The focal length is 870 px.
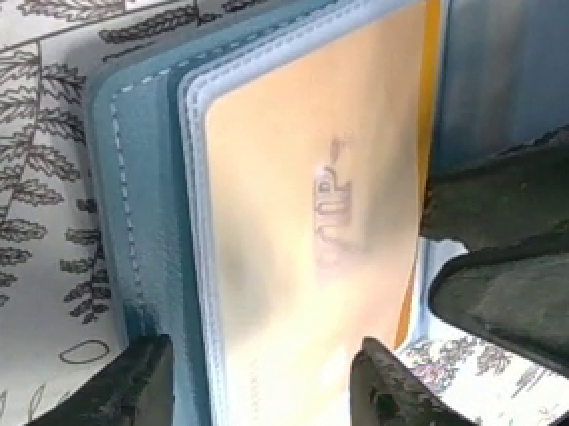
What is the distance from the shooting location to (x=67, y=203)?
0.13m

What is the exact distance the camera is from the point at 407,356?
8.73 inches

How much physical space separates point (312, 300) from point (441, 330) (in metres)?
0.07

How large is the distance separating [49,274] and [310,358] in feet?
0.20

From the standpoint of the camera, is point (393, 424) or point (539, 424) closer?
point (393, 424)

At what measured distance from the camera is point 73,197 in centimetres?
12.6

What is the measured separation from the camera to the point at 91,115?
117 millimetres

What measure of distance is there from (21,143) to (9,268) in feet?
0.06

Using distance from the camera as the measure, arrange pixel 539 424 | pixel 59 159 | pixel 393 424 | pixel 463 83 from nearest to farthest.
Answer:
pixel 393 424 < pixel 59 159 < pixel 463 83 < pixel 539 424

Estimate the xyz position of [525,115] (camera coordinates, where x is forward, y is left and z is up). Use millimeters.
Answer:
(176, -49, 20)

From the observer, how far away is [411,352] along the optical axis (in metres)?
0.22

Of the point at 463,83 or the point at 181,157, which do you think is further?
the point at 463,83

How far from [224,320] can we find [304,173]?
28 mm

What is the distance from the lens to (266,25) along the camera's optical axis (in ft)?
0.42

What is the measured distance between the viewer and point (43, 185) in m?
0.12

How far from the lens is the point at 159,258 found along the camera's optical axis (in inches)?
5.33

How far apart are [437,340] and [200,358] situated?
3.78 inches

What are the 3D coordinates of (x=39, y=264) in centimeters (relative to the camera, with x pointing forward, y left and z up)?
(12.7, 3.6, -0.8)

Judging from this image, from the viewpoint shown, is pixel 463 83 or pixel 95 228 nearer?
pixel 95 228

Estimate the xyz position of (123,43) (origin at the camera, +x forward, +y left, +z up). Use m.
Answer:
(0.120, 0.022, 0.023)

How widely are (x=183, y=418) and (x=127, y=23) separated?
0.07 m

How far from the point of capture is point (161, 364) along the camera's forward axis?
0.13 meters

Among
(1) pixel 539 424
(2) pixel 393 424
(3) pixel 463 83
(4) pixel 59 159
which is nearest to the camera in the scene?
(2) pixel 393 424
